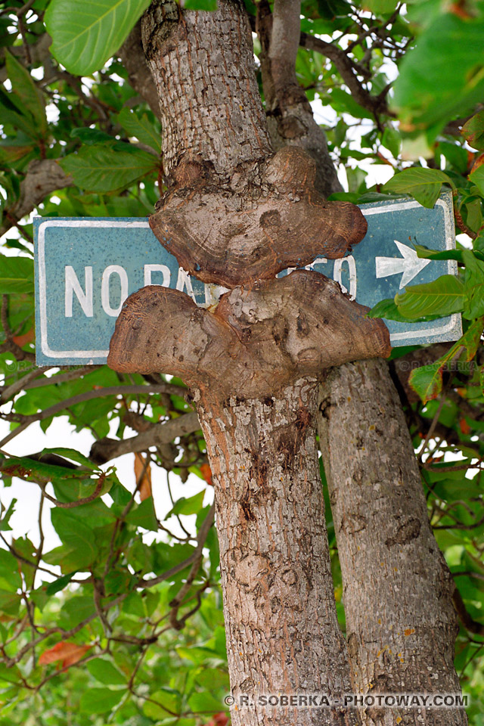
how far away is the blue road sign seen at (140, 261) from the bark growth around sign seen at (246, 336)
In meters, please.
roughly 0.222 m
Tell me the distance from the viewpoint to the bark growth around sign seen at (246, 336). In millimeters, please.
That's 1085 mm.
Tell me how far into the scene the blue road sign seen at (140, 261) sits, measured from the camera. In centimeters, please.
I'd say 119.4 cm.
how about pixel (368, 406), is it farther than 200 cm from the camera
nope
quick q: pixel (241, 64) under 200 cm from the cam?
yep
